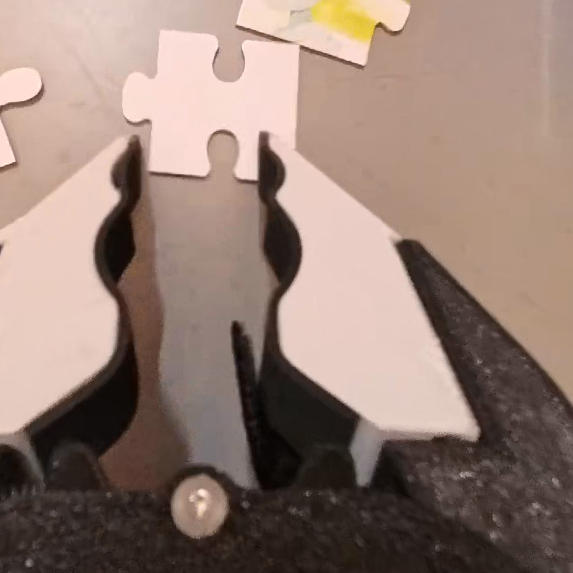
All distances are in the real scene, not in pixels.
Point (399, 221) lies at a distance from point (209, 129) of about 6.7 cm.
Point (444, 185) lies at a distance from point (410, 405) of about 11.2 cm.
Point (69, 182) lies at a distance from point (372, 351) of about 7.1 cm.
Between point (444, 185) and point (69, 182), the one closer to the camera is point (69, 182).
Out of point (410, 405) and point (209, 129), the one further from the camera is point (209, 129).
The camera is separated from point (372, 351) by 7.9 cm.
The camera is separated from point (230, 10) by 14.8 cm.
